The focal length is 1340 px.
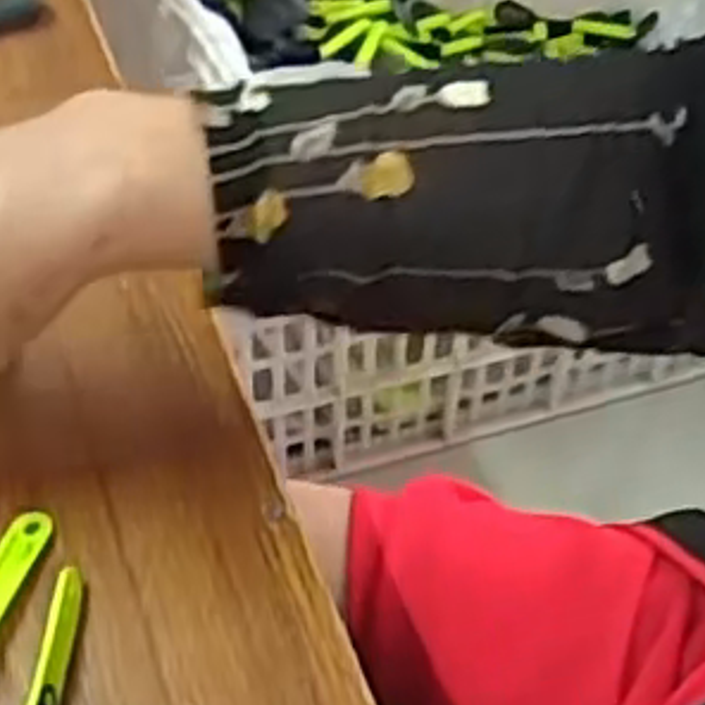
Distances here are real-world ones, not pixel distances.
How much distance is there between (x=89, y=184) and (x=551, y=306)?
160mm

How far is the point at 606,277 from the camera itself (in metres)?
0.45

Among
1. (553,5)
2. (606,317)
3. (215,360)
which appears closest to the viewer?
(606,317)

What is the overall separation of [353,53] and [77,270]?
1042 millimetres

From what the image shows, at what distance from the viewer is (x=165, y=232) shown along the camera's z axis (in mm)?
417

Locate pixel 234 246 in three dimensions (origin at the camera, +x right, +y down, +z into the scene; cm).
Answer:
(-3.7, -3.3, 42.6)

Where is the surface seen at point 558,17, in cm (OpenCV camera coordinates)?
(25.8, -41.9, 174.9)

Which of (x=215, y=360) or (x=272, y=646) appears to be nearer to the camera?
(x=272, y=646)

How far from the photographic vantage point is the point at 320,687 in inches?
17.10

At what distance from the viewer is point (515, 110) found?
1.426 feet

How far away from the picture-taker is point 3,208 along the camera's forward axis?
409 mm

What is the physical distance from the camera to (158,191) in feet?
1.35

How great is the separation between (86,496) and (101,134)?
137 millimetres

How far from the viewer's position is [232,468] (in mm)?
498

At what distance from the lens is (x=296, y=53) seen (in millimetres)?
1383

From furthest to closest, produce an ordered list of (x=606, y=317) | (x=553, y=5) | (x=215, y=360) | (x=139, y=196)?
1. (x=553, y=5)
2. (x=215, y=360)
3. (x=606, y=317)
4. (x=139, y=196)

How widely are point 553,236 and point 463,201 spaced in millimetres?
32

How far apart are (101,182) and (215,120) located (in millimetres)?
40

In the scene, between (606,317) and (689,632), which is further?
(689,632)

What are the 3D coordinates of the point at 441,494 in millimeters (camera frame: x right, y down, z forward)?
(43, 68, 642)

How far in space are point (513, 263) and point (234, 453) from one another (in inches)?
5.23

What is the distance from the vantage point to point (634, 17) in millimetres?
1642

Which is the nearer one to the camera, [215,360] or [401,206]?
[401,206]
